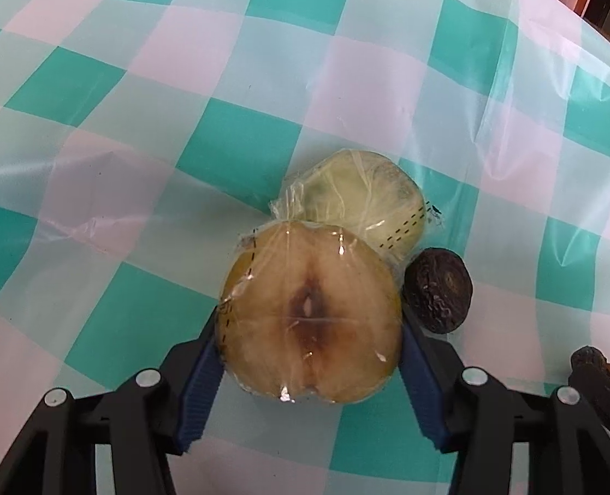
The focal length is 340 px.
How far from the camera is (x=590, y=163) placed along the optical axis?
16.6 centimetres

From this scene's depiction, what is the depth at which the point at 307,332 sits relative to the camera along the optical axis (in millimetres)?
100

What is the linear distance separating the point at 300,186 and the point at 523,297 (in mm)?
151

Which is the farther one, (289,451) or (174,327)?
(174,327)

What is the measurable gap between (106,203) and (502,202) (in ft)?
0.731

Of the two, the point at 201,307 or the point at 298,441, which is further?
the point at 201,307

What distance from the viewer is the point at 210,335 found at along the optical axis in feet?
0.320

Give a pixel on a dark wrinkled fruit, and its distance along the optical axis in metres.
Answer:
[438, 290], 0.141 metres

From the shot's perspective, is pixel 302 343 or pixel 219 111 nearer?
pixel 302 343

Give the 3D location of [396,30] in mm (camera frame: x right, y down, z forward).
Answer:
(52, -124, 159)

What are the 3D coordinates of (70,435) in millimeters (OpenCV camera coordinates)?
(-54, 44, 54)

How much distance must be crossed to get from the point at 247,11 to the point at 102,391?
21.1 centimetres

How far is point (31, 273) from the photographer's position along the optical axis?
12.6cm

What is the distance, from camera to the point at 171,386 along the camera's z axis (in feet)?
0.246

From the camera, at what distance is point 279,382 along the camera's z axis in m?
0.098

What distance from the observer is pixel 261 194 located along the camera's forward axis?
0.177 meters

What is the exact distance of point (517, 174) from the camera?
0.585ft

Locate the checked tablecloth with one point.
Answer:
[95,88]

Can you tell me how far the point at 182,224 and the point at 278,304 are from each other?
0.082 meters
